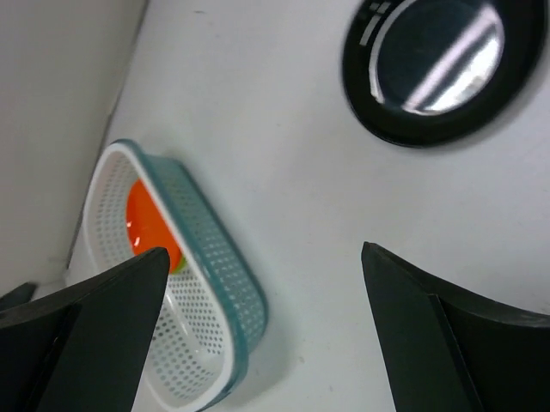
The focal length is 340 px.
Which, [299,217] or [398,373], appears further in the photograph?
[299,217]

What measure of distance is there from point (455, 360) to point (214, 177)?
1.373 feet

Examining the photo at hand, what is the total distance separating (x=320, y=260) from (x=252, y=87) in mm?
217

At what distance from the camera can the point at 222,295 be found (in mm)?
356

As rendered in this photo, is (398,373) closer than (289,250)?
Yes

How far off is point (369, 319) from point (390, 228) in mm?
98

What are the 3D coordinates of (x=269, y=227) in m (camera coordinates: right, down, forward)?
(-0.009, 0.022, 0.412)

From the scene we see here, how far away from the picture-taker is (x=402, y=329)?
4.06 inches

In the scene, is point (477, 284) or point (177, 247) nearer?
point (477, 284)

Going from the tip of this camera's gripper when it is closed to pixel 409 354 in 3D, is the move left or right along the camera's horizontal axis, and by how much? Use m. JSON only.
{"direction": "right", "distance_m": 0.044}

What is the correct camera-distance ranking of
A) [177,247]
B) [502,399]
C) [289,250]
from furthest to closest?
[177,247] → [289,250] → [502,399]

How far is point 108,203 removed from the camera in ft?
1.815

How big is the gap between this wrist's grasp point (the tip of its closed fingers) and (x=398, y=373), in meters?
0.069

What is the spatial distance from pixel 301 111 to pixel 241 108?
9.0 centimetres

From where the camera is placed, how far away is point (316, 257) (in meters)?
0.374

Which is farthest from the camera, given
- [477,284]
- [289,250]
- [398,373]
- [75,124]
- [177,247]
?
[75,124]

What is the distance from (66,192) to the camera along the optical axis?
2.475 ft

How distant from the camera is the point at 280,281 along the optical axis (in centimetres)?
41.2

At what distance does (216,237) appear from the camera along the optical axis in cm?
42.1

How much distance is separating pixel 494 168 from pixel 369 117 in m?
0.109

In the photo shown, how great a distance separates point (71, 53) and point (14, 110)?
13.7 cm

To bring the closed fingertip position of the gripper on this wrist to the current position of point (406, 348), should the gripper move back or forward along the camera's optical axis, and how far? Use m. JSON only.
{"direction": "back", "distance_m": 0.050}

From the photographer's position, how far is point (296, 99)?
1.192 feet

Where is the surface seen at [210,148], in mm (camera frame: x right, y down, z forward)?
(-89, -82, 462)

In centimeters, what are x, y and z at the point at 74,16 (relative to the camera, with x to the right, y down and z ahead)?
(-30.2, -28.7, 50.1)

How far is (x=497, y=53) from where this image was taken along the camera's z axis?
0.238 m

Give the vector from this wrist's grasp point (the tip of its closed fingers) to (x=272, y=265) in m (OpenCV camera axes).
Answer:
(0.001, 0.051, 0.267)
